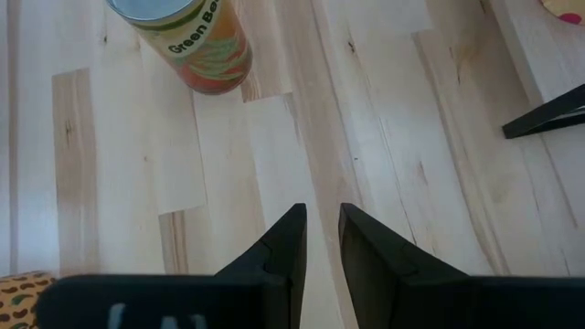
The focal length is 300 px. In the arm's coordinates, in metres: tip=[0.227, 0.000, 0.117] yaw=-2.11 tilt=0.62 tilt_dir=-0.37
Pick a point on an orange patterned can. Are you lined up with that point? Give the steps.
Orange patterned can: pixel (192, 30)
Where the gripper would land, going straight down: (328, 231)
Error right in the image: about -0.079 m
Error up in the image: about 0.115 m
Image right, in the arm's axes = (cos(yaw), sin(yaw)) = (cos(-2.11), sin(-2.11)) = (-0.513, -0.858)
Image up, in the arm's axes = (-sin(yaw), cos(yaw)) = (0.858, -0.513)
Move = error right * image right + error up * image up = -0.079 * (-0.513, -0.858) + 0.115 * (0.858, -0.513) = (0.139, 0.009) m
New position = tip + move = (0.227, 0.000) + (0.139, 0.009) = (0.366, 0.009) m
Length of the move = sqrt(0.139^2 + 0.009^2) = 0.139 m
Lined up (within 0.02 m)? 0.139 >= 0.02, so no
